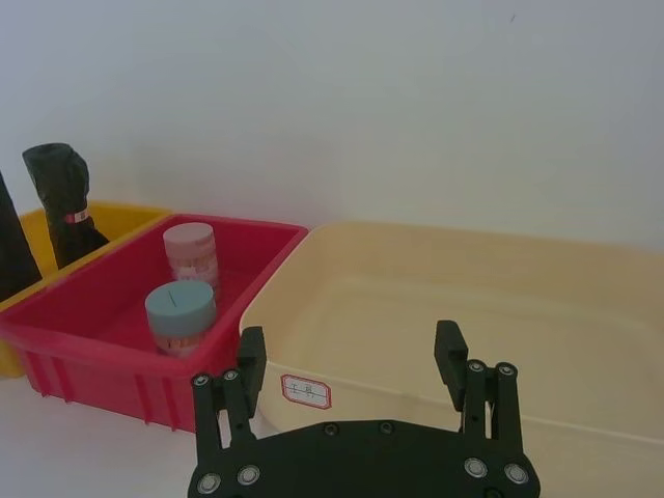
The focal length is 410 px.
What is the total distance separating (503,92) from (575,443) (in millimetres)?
308

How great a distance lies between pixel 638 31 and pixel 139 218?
54.8 cm

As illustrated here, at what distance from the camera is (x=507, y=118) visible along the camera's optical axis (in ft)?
1.280

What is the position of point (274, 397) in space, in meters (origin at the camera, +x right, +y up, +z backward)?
(-0.037, -0.094, -0.256)

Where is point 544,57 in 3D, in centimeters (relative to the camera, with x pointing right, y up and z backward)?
(18.8, 17.2, -36.1)

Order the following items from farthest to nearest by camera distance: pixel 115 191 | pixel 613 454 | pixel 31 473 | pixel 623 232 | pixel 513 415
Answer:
pixel 115 191 > pixel 623 232 > pixel 31 473 > pixel 613 454 > pixel 513 415

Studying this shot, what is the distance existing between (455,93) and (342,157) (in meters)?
0.131

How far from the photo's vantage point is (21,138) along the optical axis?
1.777 ft

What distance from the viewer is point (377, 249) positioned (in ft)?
1.534

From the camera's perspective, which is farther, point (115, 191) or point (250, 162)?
point (115, 191)

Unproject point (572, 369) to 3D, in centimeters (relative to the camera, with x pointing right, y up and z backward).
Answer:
(21.2, -10.7, -35.8)

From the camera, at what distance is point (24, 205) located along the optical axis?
23.01 inches

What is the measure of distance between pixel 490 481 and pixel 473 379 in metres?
0.048

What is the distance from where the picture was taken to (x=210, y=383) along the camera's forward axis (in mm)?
144

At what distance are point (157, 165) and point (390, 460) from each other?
1.627 feet

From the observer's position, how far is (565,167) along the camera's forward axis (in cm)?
39.6

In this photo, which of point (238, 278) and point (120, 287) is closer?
point (120, 287)

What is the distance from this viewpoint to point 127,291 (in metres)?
0.423

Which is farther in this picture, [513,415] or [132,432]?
[132,432]

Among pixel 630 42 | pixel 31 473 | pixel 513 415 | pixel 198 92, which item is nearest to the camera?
pixel 513 415

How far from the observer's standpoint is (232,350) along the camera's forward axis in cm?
30.2

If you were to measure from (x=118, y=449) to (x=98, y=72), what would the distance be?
41.8 cm

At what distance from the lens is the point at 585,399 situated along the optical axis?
1.082 ft
